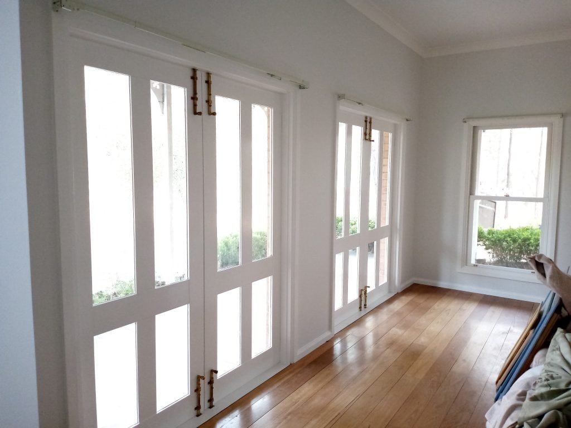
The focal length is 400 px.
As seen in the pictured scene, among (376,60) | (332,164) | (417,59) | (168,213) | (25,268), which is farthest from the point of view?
(417,59)

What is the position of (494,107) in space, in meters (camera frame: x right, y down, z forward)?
(2.39, -1.22, 4.62)

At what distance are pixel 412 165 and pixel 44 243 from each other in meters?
4.36

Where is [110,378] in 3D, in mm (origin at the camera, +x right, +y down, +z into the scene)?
(-818, 766, 1878)

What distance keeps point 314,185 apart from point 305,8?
1.27 m

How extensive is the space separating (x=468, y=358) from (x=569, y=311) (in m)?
1.07

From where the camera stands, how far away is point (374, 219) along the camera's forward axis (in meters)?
4.29

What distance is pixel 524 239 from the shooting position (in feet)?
15.1

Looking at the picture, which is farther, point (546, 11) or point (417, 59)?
point (417, 59)

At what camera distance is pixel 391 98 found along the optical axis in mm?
4285

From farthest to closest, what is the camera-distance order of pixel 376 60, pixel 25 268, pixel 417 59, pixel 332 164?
pixel 417 59
pixel 376 60
pixel 332 164
pixel 25 268

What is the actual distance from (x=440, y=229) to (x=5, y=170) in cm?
466

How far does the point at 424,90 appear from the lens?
5.03m

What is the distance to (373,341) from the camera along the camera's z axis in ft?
11.2

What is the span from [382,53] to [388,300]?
2.65 metres

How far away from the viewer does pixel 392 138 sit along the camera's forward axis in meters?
4.56

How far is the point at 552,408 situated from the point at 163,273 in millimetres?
1779

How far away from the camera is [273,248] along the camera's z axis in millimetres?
2816

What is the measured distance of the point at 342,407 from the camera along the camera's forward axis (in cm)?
246

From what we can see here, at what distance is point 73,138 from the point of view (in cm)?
163

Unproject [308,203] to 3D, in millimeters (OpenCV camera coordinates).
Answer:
(175, -82, 3047)

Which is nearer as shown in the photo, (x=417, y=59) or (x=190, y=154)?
(x=190, y=154)

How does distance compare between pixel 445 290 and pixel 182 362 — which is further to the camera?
pixel 445 290
